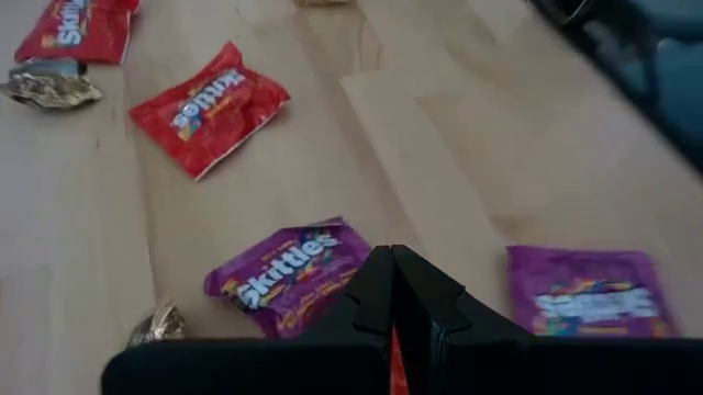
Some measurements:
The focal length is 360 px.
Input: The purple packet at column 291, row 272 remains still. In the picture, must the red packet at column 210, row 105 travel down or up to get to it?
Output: down
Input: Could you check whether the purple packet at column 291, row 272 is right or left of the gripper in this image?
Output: left
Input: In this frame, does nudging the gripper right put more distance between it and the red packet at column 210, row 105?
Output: Yes
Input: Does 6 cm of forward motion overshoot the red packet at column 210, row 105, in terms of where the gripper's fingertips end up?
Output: No
